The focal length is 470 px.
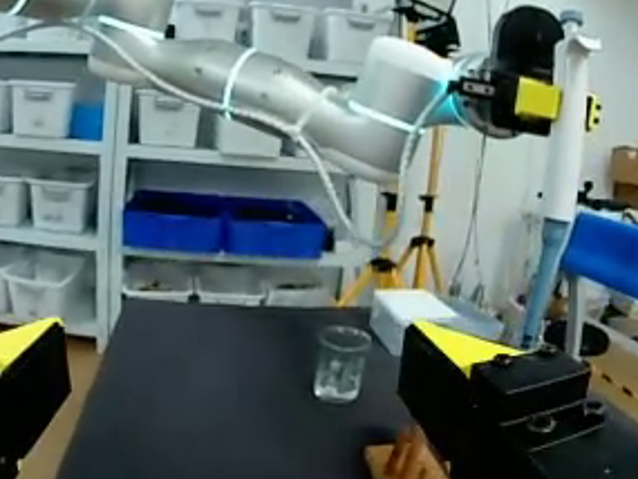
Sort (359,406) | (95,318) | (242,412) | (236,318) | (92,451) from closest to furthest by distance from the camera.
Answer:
1. (92,451)
2. (242,412)
3. (359,406)
4. (236,318)
5. (95,318)

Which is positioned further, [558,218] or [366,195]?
[366,195]

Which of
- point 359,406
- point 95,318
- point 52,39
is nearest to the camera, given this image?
point 359,406

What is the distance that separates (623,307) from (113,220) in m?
3.019

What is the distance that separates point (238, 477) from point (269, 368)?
0.240m

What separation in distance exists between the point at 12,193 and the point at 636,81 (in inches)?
166.97

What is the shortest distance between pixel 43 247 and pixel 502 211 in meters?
2.669

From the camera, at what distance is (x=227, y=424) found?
501mm

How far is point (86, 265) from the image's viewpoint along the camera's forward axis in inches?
82.11

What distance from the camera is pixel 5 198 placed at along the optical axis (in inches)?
68.40

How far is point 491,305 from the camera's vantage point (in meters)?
3.011

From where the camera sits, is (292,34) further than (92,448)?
Yes

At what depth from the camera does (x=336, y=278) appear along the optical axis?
2.558m

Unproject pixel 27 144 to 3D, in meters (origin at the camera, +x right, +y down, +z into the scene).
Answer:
(-1.202, -0.367, 1.666)

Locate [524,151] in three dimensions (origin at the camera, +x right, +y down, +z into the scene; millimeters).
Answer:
(1354, -516, 2833)

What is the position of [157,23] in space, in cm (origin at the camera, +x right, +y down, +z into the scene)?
(-21.7, -29.5, 57.3)

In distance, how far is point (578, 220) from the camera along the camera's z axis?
1.654ft

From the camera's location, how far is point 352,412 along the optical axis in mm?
560

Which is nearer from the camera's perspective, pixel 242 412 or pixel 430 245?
pixel 242 412

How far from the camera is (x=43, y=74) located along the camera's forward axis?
197.8cm

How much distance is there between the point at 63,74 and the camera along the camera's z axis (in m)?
2.004

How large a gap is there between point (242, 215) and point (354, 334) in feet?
5.718

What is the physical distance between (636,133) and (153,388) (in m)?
3.887
